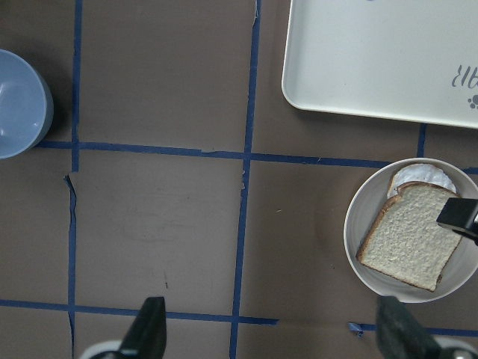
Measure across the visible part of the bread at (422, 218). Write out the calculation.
Actual size ≈ 13.9 cm
Endpoints: (393, 277), (440, 186)
Apparent size = √((440 - 393)² + (277 - 186)²) = 102 px
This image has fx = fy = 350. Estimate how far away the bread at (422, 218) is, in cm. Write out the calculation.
Depth = focal length · actual size / apparent size = 350 · 13.9 / 102 = 47.7 cm
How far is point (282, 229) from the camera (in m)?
0.491
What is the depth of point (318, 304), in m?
0.501
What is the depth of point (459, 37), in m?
0.463
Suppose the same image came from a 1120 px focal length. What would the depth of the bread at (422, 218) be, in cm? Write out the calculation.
Depth = focal length · actual size / apparent size = 1120 · 13.9 / 102 = 152.6 cm
